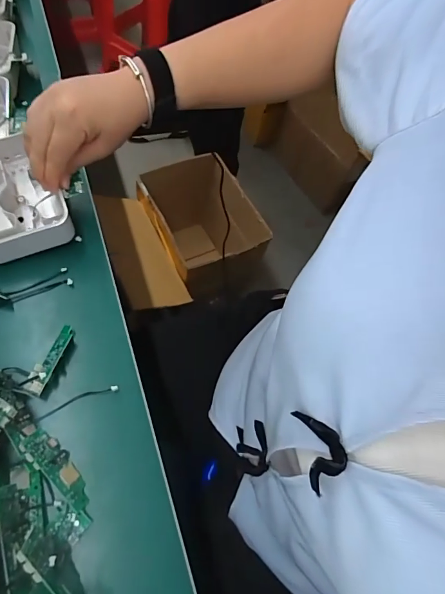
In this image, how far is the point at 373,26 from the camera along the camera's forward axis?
316 millimetres

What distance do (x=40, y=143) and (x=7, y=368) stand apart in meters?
0.208

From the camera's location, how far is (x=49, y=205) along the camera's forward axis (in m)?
0.380

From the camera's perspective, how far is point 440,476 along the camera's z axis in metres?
0.215

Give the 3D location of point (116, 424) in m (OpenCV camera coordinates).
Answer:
(-0.102, 0.116, 0.333)

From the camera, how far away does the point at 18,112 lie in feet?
1.416

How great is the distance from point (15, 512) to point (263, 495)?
21.1 cm

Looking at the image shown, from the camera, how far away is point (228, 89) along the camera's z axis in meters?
0.382

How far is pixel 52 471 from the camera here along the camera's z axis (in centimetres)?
28.2

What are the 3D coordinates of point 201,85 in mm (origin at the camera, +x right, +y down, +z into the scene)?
(-26, -212, 370)

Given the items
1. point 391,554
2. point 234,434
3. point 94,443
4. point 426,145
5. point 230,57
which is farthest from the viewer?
point 234,434

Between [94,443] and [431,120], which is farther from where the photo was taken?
[94,443]

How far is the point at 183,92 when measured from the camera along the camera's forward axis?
1.215 ft

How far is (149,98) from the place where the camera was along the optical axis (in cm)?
34.5

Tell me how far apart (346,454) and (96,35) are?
176.3 cm

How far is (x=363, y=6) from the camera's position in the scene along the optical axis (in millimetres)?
328

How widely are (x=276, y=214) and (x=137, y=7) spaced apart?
1.003m

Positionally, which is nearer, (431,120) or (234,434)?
(431,120)

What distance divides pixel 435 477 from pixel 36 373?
296mm

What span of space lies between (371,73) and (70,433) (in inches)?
15.31

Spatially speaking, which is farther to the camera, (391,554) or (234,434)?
(234,434)

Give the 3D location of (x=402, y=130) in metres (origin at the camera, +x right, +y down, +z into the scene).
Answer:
(0.116, -0.113, 0.272)

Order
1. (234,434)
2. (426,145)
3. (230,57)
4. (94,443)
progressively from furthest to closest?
(234,434), (230,57), (94,443), (426,145)
